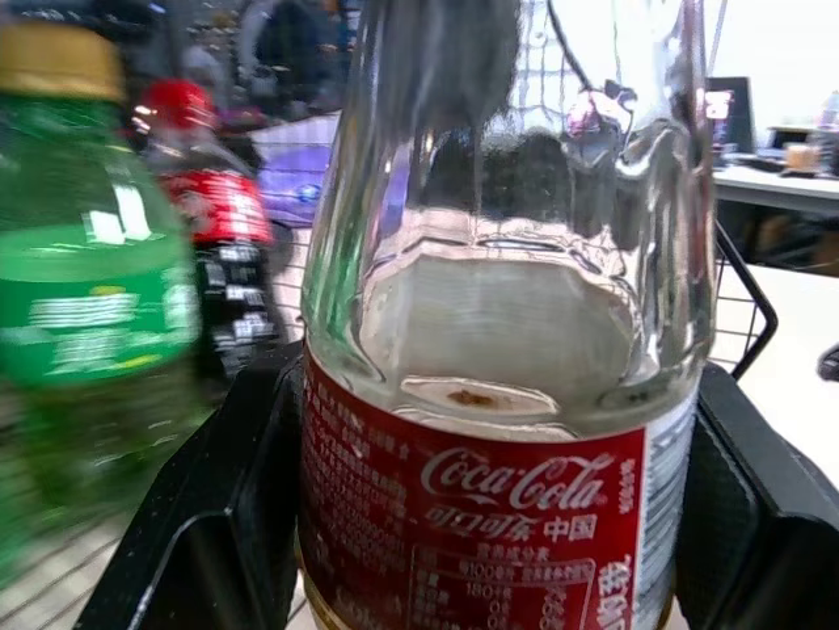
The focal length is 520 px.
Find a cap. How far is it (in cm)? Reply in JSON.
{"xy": [178, 104], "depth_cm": 24.6}
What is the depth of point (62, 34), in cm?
14.0
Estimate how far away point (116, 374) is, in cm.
15.7
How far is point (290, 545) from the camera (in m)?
0.072
